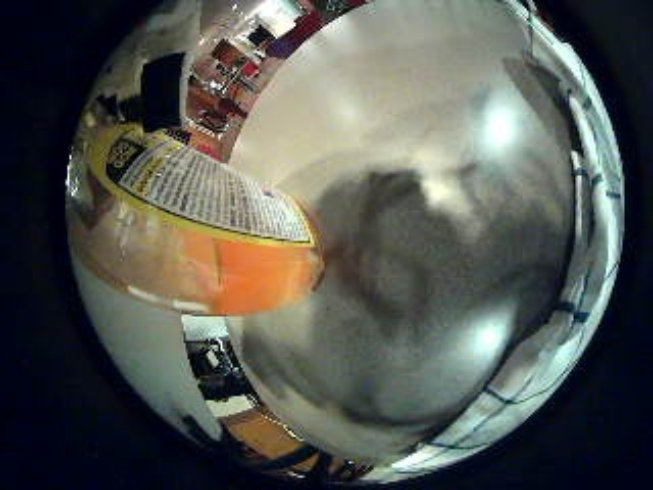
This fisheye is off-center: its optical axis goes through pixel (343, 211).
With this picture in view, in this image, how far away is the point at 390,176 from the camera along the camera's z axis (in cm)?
7.4

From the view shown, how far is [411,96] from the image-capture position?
0.078 meters

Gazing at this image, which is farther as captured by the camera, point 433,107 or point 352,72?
point 352,72

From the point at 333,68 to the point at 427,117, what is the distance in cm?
12.8

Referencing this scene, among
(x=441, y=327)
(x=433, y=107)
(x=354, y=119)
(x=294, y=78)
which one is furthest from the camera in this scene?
(x=294, y=78)

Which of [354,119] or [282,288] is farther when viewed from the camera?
[354,119]

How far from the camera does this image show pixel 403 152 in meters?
0.073

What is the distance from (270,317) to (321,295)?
0.184 ft

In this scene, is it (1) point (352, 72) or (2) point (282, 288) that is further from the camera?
(1) point (352, 72)

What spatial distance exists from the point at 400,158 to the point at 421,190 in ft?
0.065

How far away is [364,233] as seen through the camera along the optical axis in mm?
73

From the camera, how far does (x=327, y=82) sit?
0.411 ft

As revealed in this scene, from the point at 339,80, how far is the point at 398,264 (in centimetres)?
15.1

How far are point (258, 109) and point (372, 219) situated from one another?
26.4 cm

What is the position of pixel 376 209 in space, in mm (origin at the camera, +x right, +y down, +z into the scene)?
(14, 3, 73)

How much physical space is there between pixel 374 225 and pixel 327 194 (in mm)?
34

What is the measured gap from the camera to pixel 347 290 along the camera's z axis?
69 millimetres

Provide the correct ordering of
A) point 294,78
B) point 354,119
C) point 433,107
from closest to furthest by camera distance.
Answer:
point 433,107, point 354,119, point 294,78

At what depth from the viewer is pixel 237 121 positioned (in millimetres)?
2469

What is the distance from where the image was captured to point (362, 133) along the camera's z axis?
0.291 ft

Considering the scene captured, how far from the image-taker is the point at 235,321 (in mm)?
110

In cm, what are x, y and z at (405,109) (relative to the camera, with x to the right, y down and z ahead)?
(3.4, -5.5, 7.9)

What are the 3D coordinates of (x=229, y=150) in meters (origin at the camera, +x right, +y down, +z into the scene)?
(-2.221, -0.992, 2.351)
